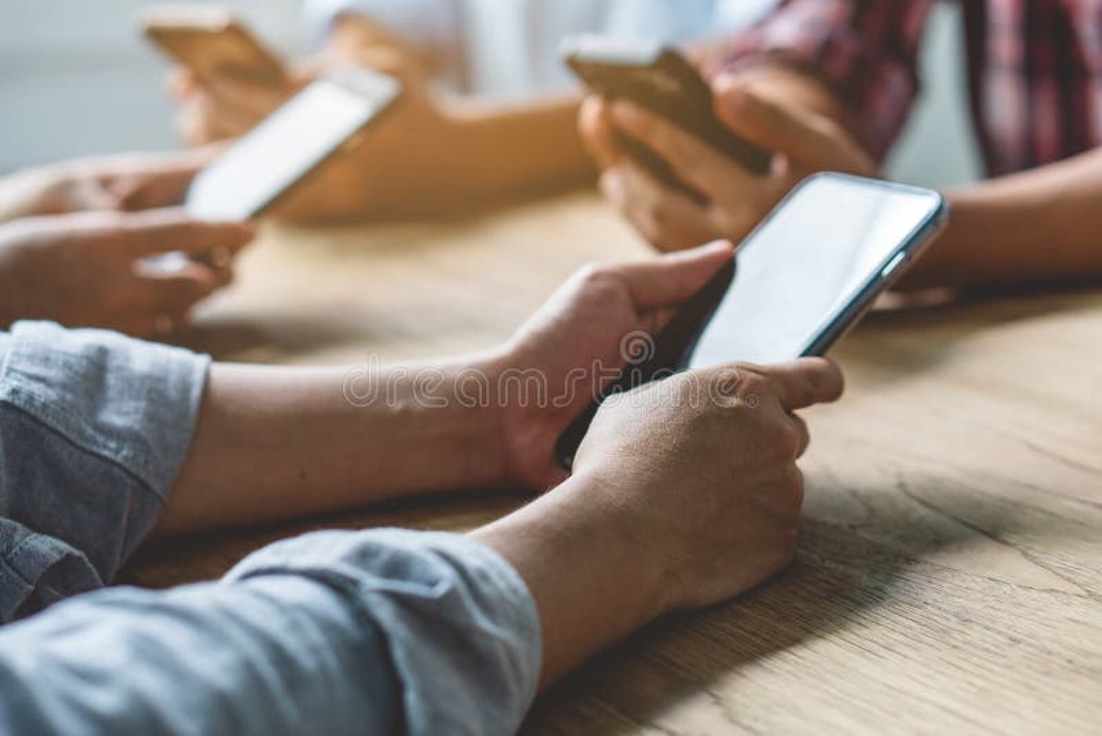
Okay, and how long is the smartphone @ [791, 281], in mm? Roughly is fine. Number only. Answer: 140
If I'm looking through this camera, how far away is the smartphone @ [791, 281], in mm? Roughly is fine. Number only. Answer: 505
